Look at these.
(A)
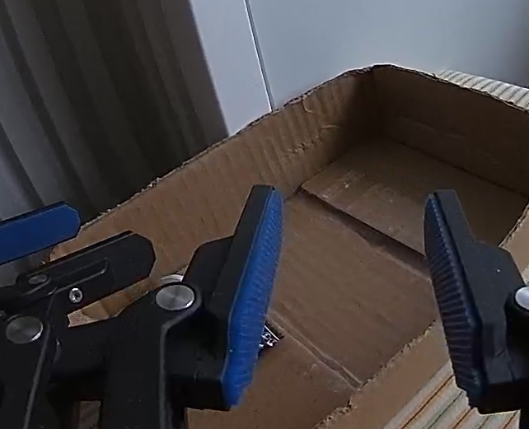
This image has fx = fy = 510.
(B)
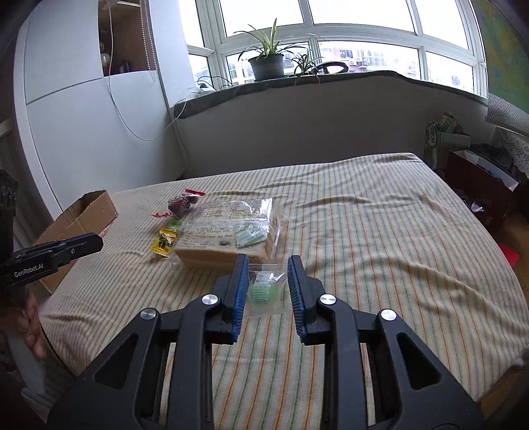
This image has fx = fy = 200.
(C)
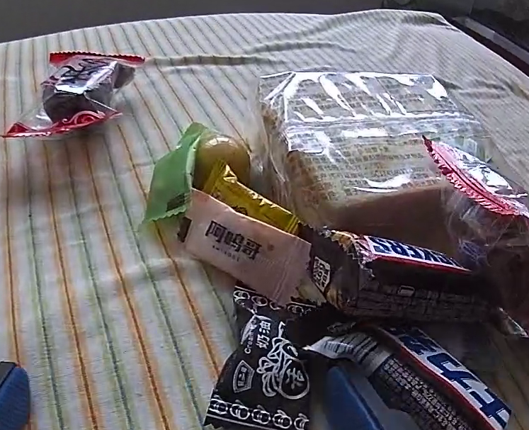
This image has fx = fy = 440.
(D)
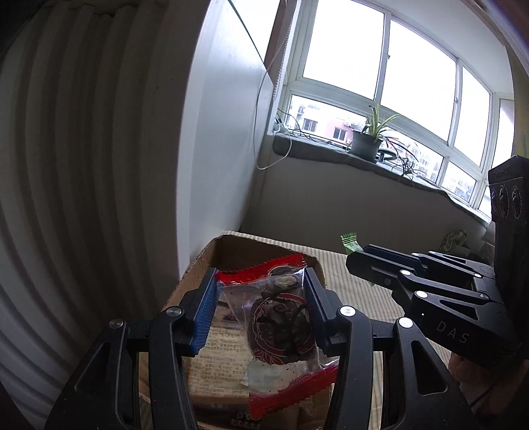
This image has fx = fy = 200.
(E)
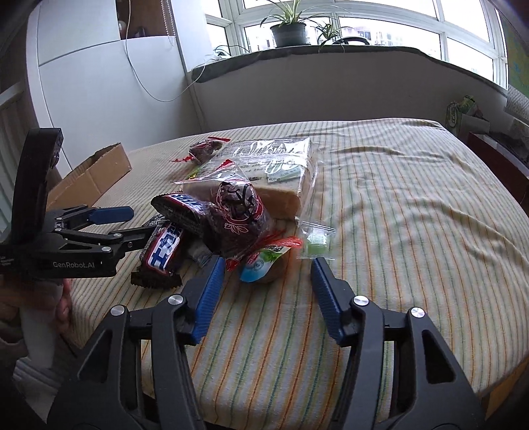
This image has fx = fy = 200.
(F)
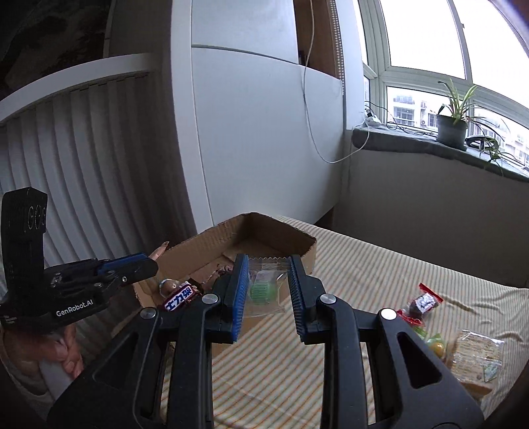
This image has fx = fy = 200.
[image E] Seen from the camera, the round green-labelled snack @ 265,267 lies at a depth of 4 inches.
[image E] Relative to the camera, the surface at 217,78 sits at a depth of 27 inches.
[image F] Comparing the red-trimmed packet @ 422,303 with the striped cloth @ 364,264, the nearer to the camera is the red-trimmed packet.
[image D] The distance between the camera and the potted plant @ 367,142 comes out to 29 inches.
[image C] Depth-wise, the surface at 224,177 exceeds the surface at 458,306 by 1 inch.
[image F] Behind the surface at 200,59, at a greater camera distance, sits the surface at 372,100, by 34 inches.
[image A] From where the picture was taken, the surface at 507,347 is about 3 inches away.
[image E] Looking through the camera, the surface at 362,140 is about 10 inches away.
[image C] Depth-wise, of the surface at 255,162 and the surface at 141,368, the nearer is the surface at 141,368.
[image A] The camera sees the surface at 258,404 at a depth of 9 inches.
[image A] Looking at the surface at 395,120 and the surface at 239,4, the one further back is the surface at 395,120.
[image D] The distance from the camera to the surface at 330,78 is 46 inches.
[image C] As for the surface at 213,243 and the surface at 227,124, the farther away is the surface at 227,124.
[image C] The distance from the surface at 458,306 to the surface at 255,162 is 4 inches.
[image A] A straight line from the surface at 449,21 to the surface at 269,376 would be 14 inches long.
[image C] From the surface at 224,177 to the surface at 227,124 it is 3 inches.
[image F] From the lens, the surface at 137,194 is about 14 inches away.
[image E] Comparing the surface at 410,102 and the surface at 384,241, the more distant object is the surface at 410,102.
